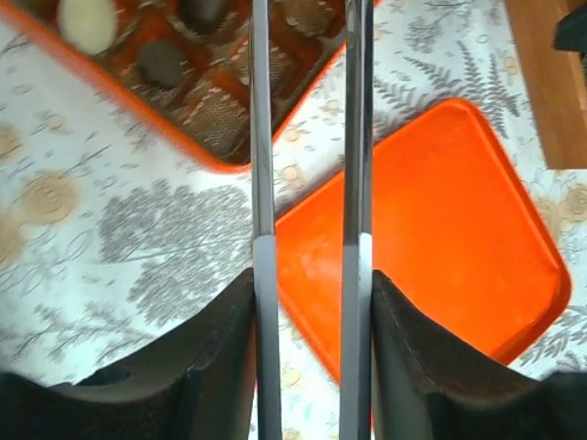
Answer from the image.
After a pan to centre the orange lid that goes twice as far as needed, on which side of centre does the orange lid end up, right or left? Left
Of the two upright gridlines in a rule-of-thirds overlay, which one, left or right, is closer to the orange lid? Right
